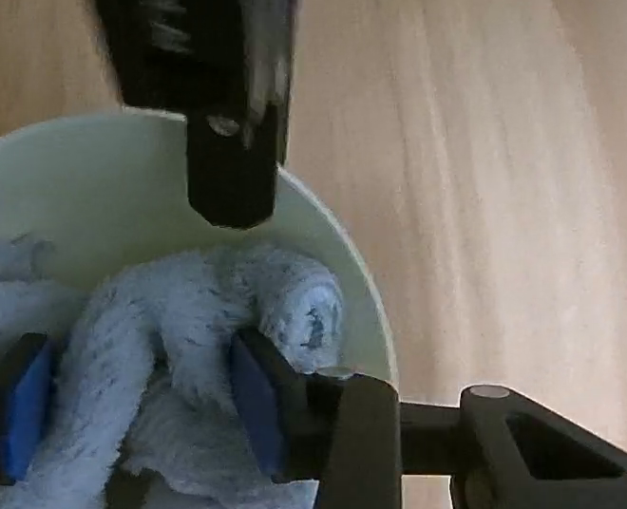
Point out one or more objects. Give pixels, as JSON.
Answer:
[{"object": "light blue fluffy cloth", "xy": [142, 366]}]

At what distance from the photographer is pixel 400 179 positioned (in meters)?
0.25

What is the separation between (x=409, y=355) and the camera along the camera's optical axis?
0.796 ft

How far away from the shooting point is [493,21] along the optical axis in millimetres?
300

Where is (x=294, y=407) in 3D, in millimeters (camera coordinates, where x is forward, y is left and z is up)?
(100, 2, -22)

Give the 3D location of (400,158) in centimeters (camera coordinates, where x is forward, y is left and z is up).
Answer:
(25.5, -3.2, 3.4)

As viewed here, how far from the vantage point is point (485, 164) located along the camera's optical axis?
0.911ft

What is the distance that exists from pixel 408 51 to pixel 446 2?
38 mm

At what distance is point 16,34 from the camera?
194 mm

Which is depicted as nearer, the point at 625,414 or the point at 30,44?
the point at 30,44

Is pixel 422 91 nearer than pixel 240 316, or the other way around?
pixel 240 316

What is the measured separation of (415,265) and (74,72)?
0.436 ft

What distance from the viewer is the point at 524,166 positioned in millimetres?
290

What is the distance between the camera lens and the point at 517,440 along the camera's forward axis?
89mm

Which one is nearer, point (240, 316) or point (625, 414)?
point (240, 316)

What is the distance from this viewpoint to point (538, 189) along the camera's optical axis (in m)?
0.29

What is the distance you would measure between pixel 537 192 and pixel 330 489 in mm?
243

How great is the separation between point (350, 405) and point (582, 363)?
0.745 feet
